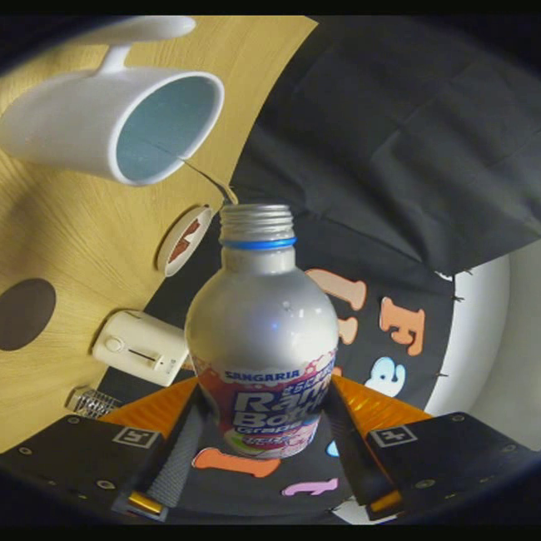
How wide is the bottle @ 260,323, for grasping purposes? 5.9 centimeters.
